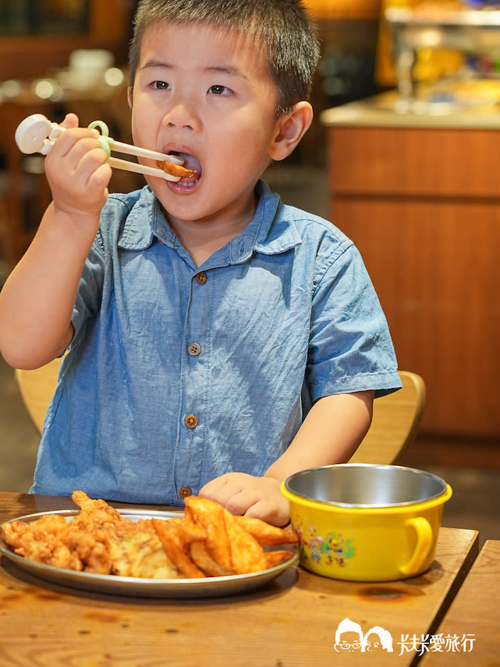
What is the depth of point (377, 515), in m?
0.902
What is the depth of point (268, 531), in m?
0.933
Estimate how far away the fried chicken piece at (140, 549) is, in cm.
88.7
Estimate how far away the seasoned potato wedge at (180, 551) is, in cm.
87.8
